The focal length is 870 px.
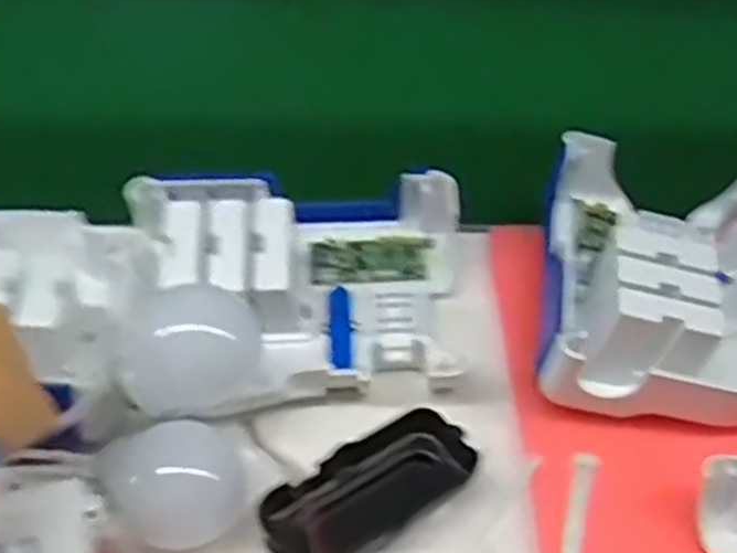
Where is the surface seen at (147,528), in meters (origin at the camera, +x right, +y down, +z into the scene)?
(-0.102, 0.118, 0.415)

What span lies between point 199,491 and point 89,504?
1.97 inches

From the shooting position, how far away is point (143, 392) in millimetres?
427

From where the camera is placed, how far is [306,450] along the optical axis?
0.480 meters

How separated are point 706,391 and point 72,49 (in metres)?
0.706

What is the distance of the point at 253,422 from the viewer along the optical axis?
485 millimetres

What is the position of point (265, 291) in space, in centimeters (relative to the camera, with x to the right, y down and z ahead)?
(-5.3, 1.0, 47.7)

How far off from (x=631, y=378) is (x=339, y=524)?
178 mm

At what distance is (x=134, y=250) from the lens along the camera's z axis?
532 mm

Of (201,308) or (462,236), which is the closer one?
(201,308)

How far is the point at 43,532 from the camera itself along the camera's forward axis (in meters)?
0.374

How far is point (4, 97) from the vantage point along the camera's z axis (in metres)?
0.929

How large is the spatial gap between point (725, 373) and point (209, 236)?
300 mm

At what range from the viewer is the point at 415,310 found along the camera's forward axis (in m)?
0.518

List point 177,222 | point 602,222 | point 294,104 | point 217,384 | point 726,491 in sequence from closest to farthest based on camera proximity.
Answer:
1. point 726,491
2. point 217,384
3. point 177,222
4. point 602,222
5. point 294,104

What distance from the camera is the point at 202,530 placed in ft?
1.367

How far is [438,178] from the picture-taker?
526 millimetres

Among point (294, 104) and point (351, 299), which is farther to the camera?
point (294, 104)

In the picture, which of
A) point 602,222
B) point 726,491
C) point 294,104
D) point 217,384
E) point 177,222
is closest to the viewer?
point 726,491

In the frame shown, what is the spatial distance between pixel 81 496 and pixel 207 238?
159mm

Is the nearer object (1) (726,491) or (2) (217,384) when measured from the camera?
(1) (726,491)

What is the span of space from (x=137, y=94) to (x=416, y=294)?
48.4 centimetres

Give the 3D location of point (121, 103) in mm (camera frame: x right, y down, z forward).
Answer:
(-232, -162, 909)
